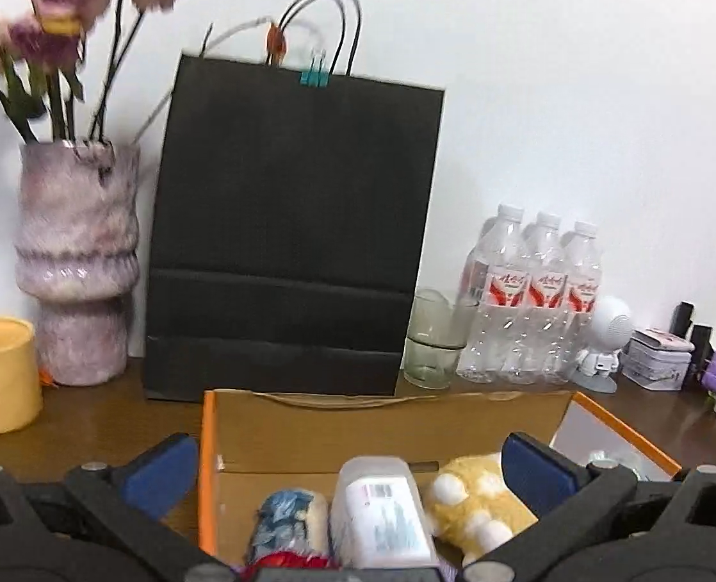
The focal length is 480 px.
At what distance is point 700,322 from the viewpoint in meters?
0.757

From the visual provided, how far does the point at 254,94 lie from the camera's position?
0.403 metres

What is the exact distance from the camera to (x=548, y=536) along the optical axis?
6.7 cm

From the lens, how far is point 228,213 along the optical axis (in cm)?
41.7

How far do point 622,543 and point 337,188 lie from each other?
40.3 cm

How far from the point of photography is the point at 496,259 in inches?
22.27

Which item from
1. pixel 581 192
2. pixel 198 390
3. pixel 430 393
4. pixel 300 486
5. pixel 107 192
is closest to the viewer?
pixel 300 486

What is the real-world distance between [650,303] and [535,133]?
0.371 metres

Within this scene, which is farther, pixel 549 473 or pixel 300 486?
pixel 300 486

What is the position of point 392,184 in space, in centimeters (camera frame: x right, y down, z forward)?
(3.3, -9.9, 44.0)

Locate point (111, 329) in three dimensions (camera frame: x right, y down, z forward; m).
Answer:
(-0.249, 0.036, 0.437)

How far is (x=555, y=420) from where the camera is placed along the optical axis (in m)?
0.418

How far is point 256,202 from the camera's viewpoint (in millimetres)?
422

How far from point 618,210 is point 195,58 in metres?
0.606

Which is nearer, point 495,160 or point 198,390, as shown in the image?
point 198,390

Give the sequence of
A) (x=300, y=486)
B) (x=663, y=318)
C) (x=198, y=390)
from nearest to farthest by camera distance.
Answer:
(x=300, y=486) < (x=198, y=390) < (x=663, y=318)

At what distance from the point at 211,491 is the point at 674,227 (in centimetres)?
79.2

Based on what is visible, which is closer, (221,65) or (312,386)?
(221,65)

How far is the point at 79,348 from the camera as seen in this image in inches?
16.19

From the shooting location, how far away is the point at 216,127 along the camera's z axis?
1.310 feet

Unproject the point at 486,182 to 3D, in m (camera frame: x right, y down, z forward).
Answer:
(0.163, -0.139, 0.586)

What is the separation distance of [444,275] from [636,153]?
0.374 m

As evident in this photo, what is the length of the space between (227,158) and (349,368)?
0.234 metres
